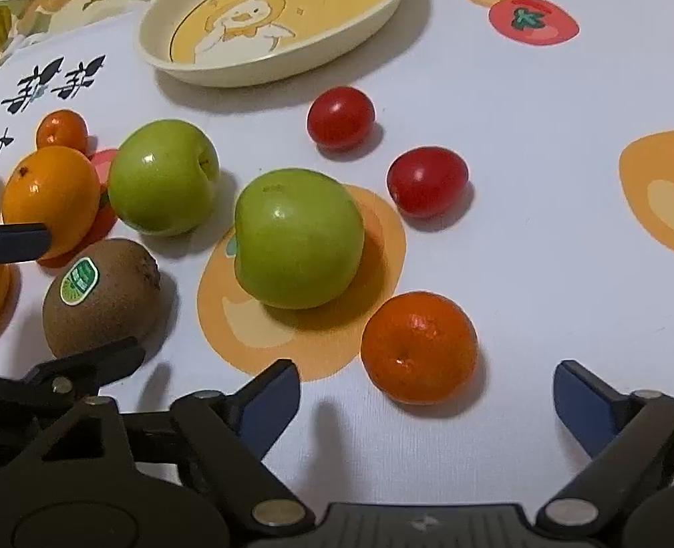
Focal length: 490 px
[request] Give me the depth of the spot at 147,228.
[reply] 0.213 m.
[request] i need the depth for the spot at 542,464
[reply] 0.152 m.
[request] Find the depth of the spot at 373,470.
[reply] 0.164 m.
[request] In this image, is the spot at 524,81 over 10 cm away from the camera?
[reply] Yes.
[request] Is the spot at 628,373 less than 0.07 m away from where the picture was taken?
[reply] No.
